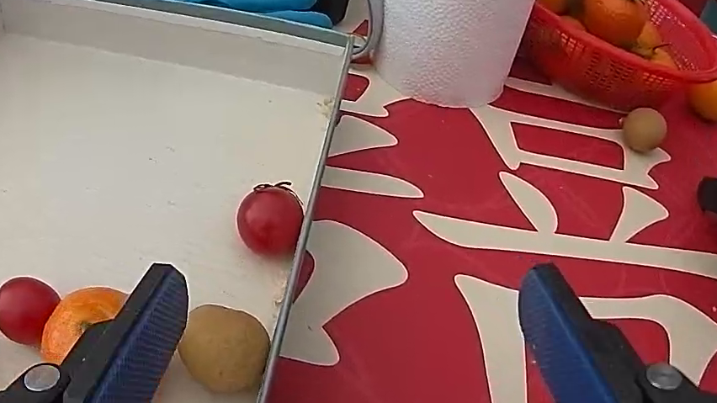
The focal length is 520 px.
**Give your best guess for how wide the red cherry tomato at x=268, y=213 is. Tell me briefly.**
Looks like 22 millimetres.

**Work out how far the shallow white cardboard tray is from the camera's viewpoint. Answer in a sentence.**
I'd say 202 millimetres.

